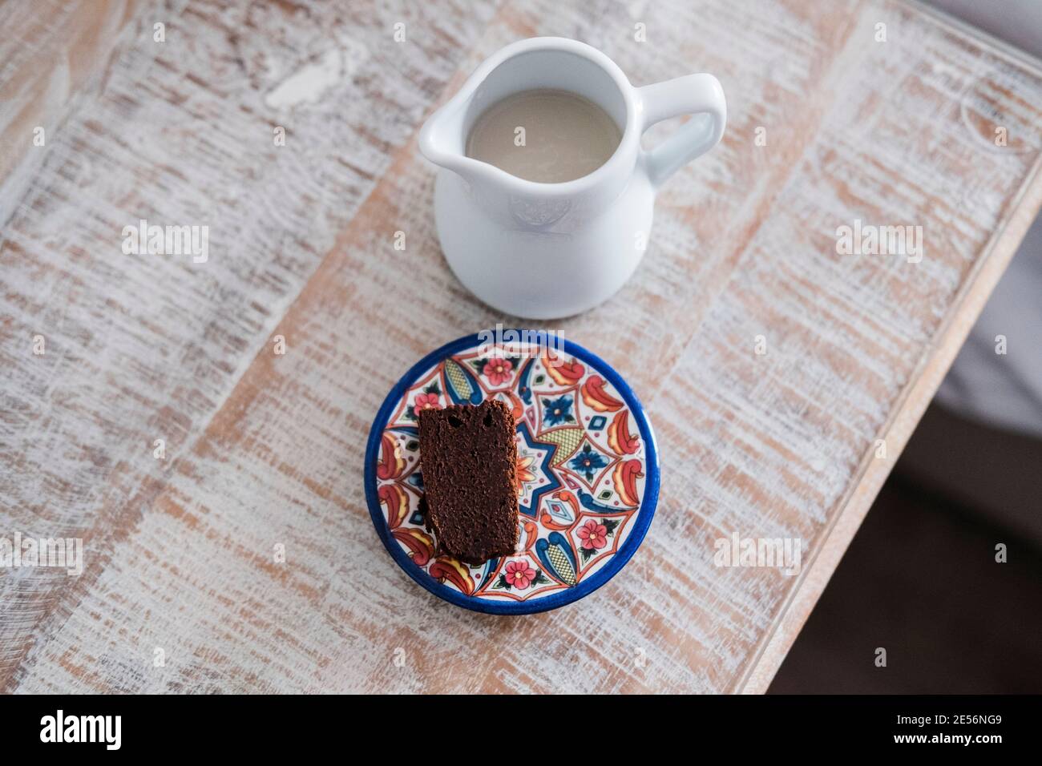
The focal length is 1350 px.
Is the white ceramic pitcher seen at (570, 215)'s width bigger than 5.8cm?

Yes

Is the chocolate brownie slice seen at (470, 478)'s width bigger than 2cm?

Yes

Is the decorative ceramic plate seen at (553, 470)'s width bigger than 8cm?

Yes

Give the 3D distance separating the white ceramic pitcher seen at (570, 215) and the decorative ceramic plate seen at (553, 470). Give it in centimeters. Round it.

approx 11cm

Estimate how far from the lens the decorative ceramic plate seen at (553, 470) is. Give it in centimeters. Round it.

Maybe 56cm.

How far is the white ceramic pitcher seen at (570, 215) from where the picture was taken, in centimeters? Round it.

The depth is 51cm.

